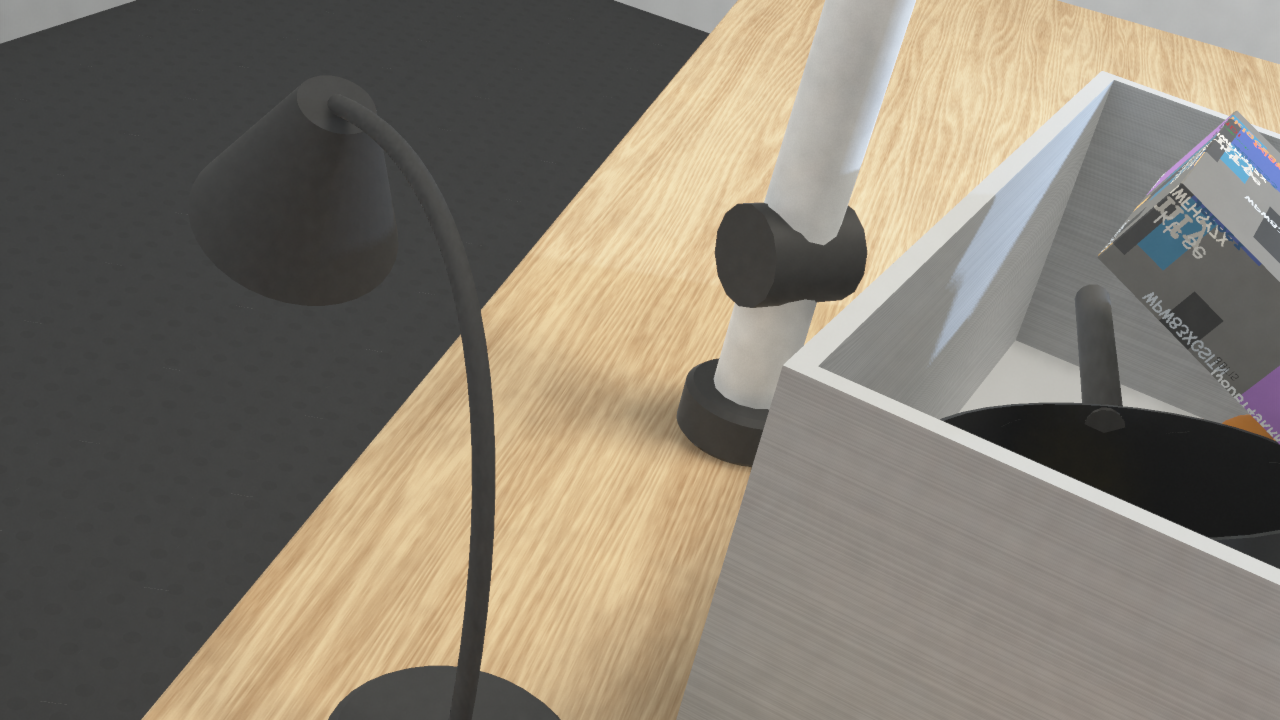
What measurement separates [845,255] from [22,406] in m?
1.66

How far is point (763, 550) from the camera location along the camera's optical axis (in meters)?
0.74

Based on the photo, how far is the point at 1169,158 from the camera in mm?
1187

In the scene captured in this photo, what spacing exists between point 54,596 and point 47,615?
0.118 ft

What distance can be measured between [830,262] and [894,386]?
0.409 ft

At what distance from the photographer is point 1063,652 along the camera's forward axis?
694 mm

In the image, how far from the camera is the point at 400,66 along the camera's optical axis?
3.75m

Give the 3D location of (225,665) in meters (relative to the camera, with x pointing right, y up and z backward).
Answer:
(-0.198, -0.146, -0.795)

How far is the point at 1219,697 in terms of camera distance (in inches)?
26.32

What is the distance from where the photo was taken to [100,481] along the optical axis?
2.22 meters

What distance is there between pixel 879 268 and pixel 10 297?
1680mm

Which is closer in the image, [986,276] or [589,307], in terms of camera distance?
[986,276]

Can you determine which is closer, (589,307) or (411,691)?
(411,691)

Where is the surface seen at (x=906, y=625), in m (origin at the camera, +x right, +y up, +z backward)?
(0.116, -0.116, -0.725)

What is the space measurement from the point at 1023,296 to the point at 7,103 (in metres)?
2.47

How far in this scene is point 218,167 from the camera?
856 mm

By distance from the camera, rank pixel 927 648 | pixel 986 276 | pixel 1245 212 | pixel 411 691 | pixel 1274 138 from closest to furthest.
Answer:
1. pixel 927 648
2. pixel 411 691
3. pixel 1245 212
4. pixel 986 276
5. pixel 1274 138

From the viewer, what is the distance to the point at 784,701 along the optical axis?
0.77 m

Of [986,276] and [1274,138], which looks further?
[1274,138]

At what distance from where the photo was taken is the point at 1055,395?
4.013 ft

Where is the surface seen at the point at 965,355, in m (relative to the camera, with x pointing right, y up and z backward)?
(0.212, 0.003, -1.086)

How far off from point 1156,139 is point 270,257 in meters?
0.66

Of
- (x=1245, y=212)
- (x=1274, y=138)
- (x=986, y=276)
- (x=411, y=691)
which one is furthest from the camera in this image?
(x=1274, y=138)
